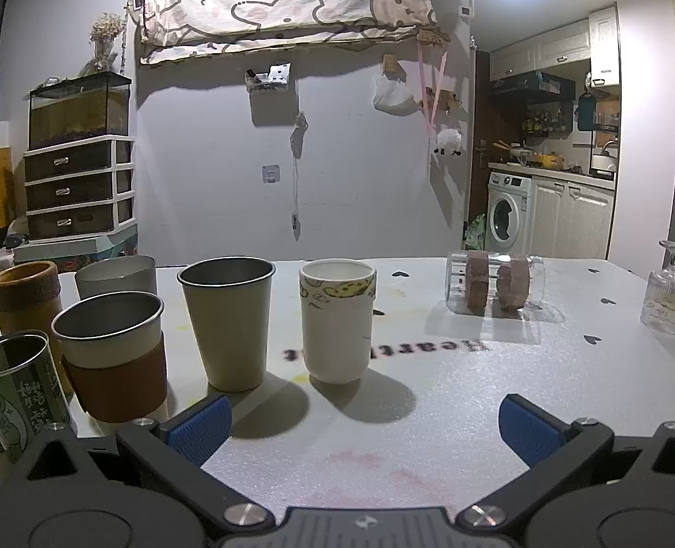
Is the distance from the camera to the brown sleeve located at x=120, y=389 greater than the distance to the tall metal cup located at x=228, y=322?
no
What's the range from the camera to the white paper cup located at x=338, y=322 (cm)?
31.3 cm
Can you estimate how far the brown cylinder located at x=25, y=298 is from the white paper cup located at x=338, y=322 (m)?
0.264 m
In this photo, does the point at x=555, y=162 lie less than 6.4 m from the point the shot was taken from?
yes
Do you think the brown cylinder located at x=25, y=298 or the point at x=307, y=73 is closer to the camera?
the brown cylinder located at x=25, y=298
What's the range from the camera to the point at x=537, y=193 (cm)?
247.7 cm
